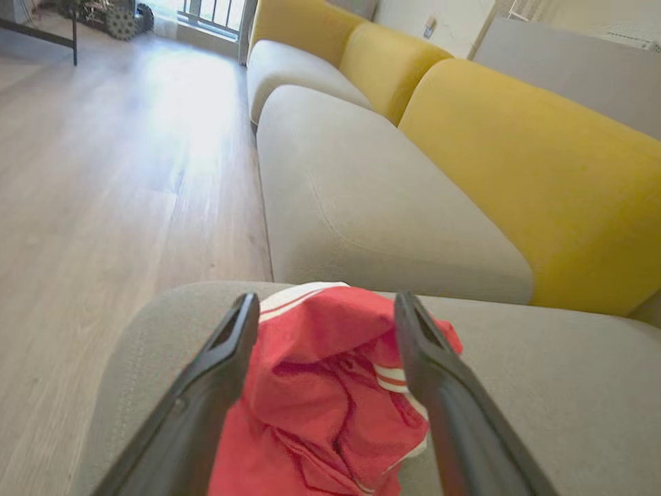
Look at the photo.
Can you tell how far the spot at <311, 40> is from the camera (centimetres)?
245

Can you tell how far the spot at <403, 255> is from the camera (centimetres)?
62

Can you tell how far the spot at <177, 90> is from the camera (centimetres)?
195

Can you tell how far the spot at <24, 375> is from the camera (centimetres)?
56

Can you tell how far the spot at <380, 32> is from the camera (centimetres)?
202

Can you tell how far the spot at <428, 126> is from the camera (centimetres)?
138

